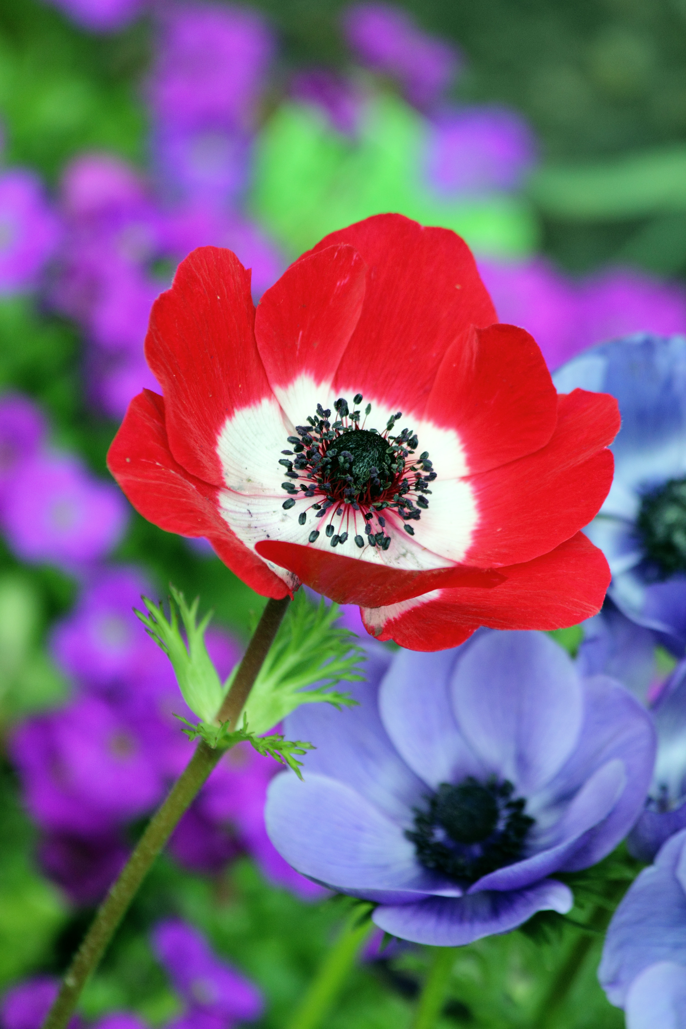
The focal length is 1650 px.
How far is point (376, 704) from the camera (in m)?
0.254
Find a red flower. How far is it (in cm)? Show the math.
Position in the image: (372, 436)
Edges: (150, 333), (607, 568)
Size in pixels = sqrt((607 - 150)^2 + (568 - 333)^2) = 514 px
Actual size: about 7.2 cm
Distance from the camera = focal length * actual size / size in pixels = 1650 * 7.2 / 514 = 23.1 cm
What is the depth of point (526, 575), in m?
0.215
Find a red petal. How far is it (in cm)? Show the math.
Position in the image: (366, 574)
Edges: (257, 552), (500, 580)
Size in pixels = sqrt((500 - 257)^2 + (580 - 552)^2) = 245 px
Actual size: about 3.0 cm
Distance from the camera = focal length * actual size / size in pixels = 1650 * 3.0 / 245 = 20.2 cm
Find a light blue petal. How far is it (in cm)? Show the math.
Position in the image: (470, 914)
Edges: (382, 928), (571, 897)
Size in pixels = sqrt((571 - 382)^2 + (928 - 897)^2) = 192 px
Actual size: about 2.6 cm
Distance from the camera = focal length * actual size / size in pixels = 1650 * 2.6 / 192 = 22.3 cm
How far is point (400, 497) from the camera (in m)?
0.241
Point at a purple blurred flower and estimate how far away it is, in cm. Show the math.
Position in the image: (463, 786)
Edges: (275, 842), (651, 727)
Size in pixels = sqrt((651 - 275)^2 + (842 - 727)^2) = 393 px
Actual size: about 5.8 cm
Distance from the camera = focal length * actual size / size in pixels = 1650 * 5.8 / 393 = 24.4 cm
